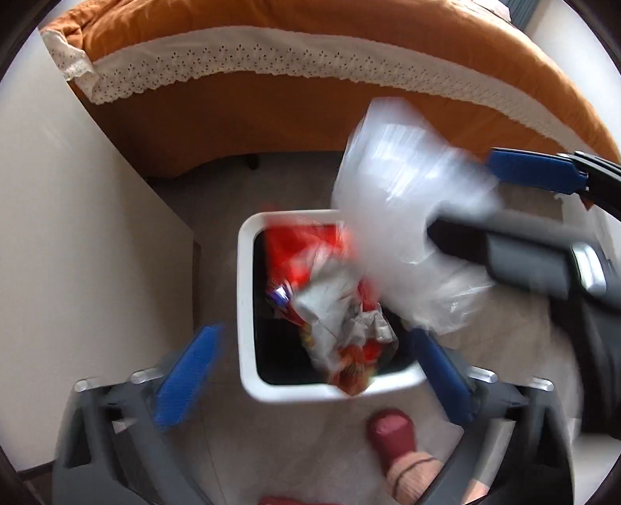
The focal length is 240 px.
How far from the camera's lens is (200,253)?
0.526 meters

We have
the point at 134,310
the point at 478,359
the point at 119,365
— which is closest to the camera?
the point at 119,365

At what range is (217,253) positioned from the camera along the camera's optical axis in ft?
1.737

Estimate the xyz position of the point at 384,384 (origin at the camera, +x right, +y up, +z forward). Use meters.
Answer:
(0.070, -0.124, 0.196)

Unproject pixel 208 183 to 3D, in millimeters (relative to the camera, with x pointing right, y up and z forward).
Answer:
(-268, 184, 583)

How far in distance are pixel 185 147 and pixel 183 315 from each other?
0.351 m

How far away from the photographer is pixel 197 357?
0.287 ft

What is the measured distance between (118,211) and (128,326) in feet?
0.480

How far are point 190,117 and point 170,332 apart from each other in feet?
1.272

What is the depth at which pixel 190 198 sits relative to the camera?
0.567 m

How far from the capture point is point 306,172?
0.608 meters

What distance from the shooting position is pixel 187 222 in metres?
0.549

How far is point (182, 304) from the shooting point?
1.355 ft

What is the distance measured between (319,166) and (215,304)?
43.1 cm

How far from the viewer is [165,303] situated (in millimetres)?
347

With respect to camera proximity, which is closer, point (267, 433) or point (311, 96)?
point (311, 96)

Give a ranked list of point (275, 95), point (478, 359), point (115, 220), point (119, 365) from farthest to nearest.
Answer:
point (478, 359) > point (275, 95) > point (115, 220) > point (119, 365)

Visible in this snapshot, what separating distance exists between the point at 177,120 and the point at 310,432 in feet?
2.275

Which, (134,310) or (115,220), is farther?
(134,310)

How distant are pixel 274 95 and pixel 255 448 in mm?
710

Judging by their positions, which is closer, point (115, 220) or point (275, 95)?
point (115, 220)

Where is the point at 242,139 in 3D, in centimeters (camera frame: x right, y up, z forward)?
(-14.3, 23.8, 45.5)

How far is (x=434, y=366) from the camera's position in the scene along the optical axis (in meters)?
0.078
